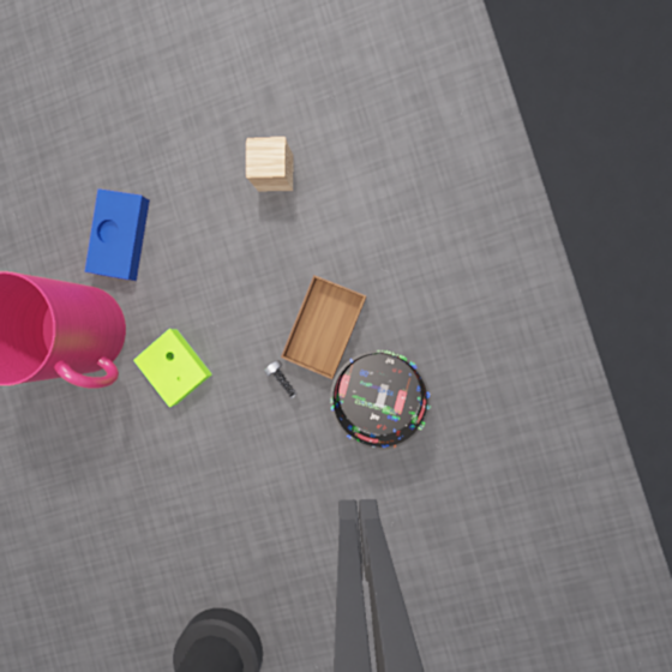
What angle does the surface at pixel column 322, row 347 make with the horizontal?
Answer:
0°
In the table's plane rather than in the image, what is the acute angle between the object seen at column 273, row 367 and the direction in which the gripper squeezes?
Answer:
54°
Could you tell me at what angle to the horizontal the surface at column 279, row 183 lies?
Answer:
90°
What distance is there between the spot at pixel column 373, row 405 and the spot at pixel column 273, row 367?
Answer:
10.6 centimeters
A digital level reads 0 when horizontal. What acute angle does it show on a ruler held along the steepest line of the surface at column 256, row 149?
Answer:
0°
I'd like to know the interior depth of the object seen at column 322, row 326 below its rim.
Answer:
1.4 centimeters
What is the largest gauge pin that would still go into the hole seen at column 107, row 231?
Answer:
2.5 centimeters
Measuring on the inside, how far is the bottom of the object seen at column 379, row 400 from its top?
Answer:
3.4 centimeters
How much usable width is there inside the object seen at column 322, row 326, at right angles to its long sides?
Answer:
5.2 centimeters
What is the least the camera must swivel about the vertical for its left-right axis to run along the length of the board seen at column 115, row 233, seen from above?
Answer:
80°
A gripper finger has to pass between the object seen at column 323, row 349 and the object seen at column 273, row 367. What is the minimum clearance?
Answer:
0.4 centimeters
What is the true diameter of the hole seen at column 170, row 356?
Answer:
1.0 centimeters
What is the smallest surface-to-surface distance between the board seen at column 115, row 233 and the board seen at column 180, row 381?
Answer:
6.8 centimeters
